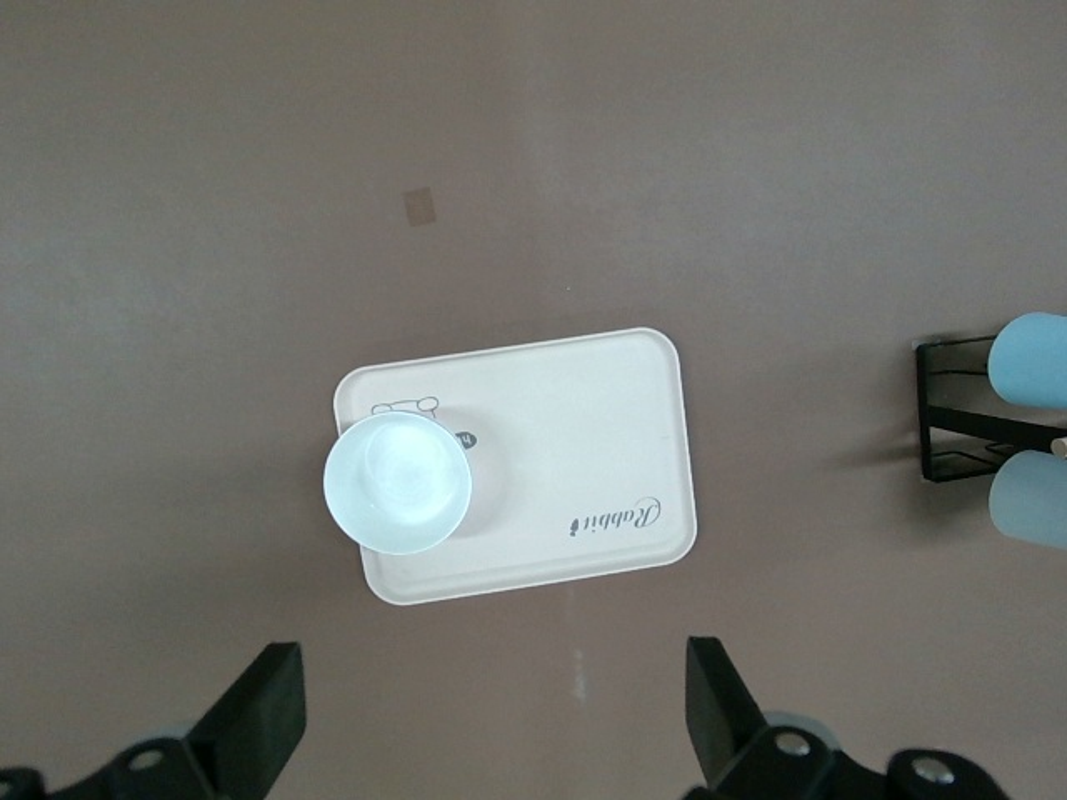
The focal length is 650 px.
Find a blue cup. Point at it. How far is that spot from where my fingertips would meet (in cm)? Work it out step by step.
Where the fingertips would meet: at (498, 651), depth ≈ 16.4 cm
Blue cup: at (1031, 360), depth ≈ 48.5 cm
Ahead = object depth - fingertip depth = 48.5 - 16.4 = 32.1 cm
Right of the fingertips ≈ 38.3 cm
Down from the fingertips ≈ -9.7 cm
Total distance = √(ahead² + right² + down²) = √(32.1² + 38.3² + (-9.7)²) = 50.9 cm
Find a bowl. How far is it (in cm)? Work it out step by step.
Location: (395, 484)
Edge pixels: (324, 484), (470, 484)
Size in pixels = 470 - 324 = 146 px
Actual size ≈ 11.9 cm
Depth = focal length × actual size / size in pixels = 650 × 11.9 / 146 = 53.0 cm
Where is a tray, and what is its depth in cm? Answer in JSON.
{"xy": [567, 432], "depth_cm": 58.6}
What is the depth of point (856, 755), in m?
0.64
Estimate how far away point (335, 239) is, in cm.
55.5
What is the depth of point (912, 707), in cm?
64.2
